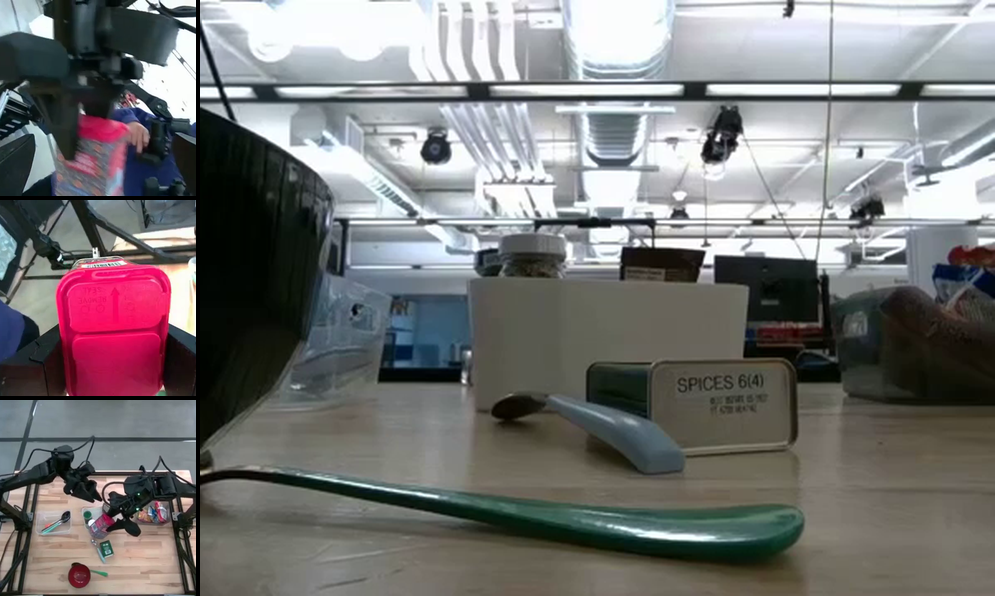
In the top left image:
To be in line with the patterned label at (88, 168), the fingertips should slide 0.9 centimetres left.
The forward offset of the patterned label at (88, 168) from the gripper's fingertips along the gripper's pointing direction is 4.3 centimetres.
